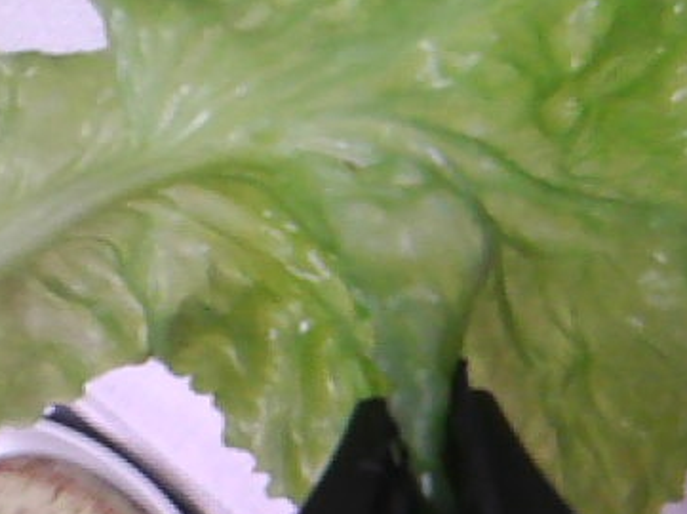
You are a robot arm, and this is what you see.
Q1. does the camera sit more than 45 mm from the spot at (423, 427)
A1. Yes

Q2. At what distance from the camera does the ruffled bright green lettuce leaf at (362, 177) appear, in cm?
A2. 11.9 cm

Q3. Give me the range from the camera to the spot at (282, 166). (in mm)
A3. 125 mm

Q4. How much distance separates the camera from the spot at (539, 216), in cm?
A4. 12.6 cm

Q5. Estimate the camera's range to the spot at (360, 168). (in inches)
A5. 4.8 in

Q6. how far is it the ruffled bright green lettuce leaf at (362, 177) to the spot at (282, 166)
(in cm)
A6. 1.2 cm

